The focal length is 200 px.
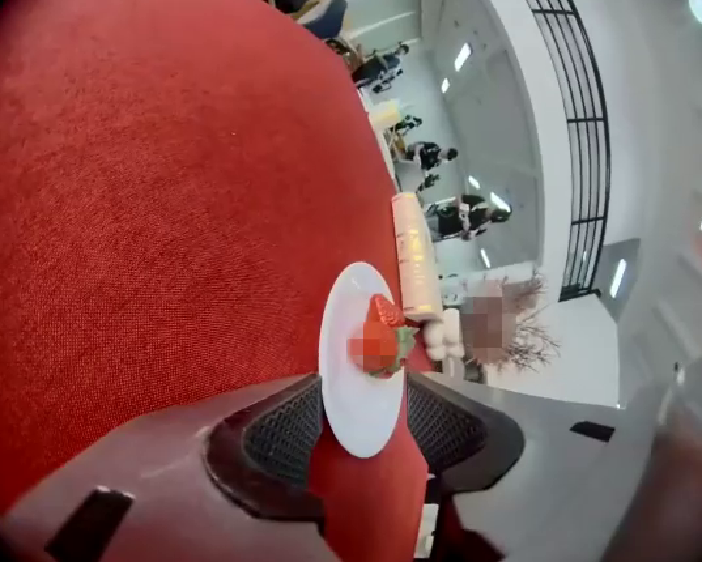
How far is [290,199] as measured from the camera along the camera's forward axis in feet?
0.377

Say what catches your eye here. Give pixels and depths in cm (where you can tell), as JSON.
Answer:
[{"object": "strawberries", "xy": [384, 318], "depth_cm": 13.6}, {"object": "book", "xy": [416, 251], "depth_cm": 30.3}, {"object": "worktop", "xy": [136, 207]}, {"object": "plate", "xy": [361, 396], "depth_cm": 12.6}]

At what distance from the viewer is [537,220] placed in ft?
7.172

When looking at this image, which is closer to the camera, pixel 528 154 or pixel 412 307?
pixel 412 307

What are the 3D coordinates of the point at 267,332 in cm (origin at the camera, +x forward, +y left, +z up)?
(8.7, 3.9, -2.4)

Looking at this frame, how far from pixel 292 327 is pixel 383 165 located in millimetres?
377

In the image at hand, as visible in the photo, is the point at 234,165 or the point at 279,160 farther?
the point at 279,160

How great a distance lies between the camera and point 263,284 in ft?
0.295

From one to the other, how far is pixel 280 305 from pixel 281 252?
0.028 m

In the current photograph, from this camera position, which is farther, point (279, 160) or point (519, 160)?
point (519, 160)

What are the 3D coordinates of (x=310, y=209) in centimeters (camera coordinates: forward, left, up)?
(13.1, 2.8, 4.9)

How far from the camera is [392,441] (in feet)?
0.579

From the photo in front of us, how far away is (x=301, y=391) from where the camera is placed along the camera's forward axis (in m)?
0.078

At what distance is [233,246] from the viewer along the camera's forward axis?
7.8 cm

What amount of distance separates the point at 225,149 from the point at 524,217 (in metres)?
3.938

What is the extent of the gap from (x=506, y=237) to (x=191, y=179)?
4.415 meters

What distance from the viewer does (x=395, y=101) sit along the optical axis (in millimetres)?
677

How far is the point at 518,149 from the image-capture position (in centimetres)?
205.9
